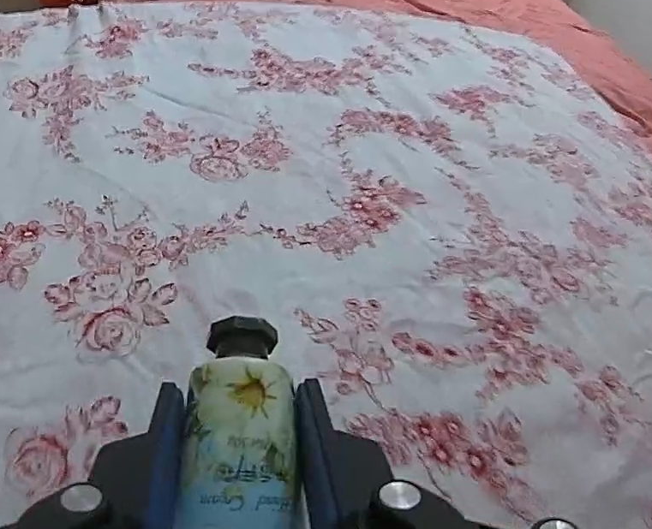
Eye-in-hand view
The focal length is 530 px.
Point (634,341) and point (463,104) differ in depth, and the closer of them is point (634,341).
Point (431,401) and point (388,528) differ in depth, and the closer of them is point (388,528).
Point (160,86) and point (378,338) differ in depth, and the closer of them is point (378,338).
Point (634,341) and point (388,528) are 17 centimetres apart.
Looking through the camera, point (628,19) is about 238 centimetres away.
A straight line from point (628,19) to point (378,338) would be 313 centimetres long.
